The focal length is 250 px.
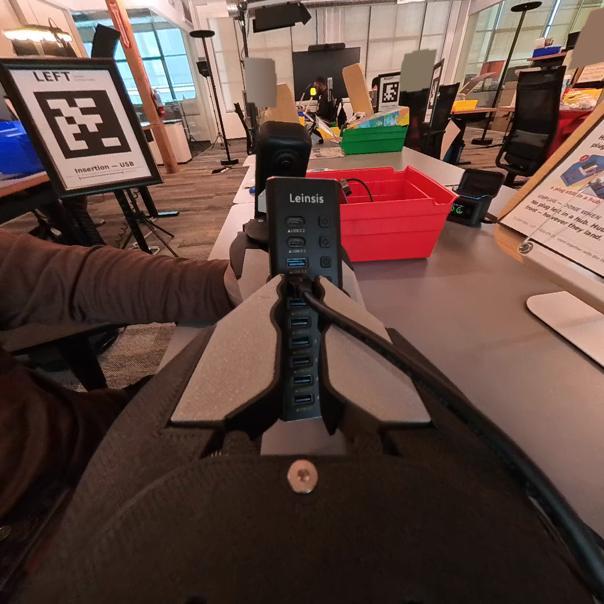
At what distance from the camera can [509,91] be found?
4367 mm

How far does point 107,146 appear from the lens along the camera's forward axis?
0.671 metres

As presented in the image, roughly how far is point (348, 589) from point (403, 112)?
141.8cm

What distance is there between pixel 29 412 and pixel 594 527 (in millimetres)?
505

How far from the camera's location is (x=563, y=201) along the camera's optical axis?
25.2 cm

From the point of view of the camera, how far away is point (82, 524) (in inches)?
1.82

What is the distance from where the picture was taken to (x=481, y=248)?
0.444 m

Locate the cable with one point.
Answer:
[376,343]

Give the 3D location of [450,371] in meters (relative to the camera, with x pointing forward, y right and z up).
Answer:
(0.257, 0.151, -0.070)

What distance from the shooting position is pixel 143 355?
1.307 meters

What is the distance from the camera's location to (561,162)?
267 millimetres

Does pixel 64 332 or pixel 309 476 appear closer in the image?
pixel 309 476

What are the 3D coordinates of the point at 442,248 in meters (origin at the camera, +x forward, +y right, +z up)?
(0.453, 0.250, 0.096)

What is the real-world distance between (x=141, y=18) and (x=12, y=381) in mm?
7413

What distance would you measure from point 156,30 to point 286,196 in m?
7.512

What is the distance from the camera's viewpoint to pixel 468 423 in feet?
0.210

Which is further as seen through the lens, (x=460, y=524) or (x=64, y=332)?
(x=64, y=332)
